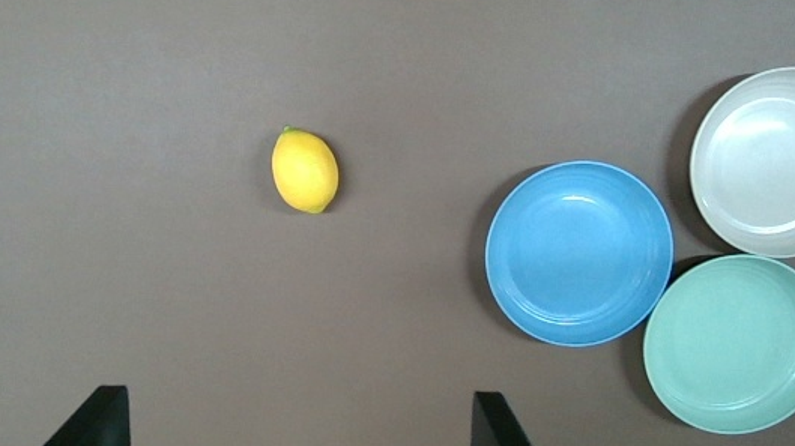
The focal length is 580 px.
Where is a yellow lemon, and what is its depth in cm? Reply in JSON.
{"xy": [305, 164], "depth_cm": 57.0}
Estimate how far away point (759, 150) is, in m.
0.612
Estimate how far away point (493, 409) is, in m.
0.137
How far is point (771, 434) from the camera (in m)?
0.650
